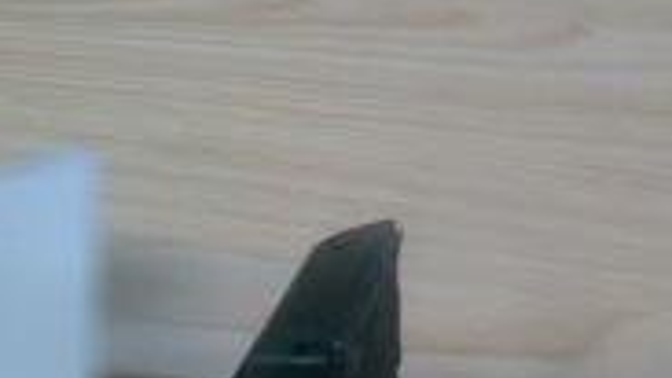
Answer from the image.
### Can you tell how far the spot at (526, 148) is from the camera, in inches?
7.6 in

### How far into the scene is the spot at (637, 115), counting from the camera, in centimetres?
19.6 cm

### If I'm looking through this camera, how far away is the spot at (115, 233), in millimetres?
188 mm

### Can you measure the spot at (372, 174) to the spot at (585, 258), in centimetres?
5.4 cm

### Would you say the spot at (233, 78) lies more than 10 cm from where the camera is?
Yep

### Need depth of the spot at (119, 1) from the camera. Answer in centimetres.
25.0 cm

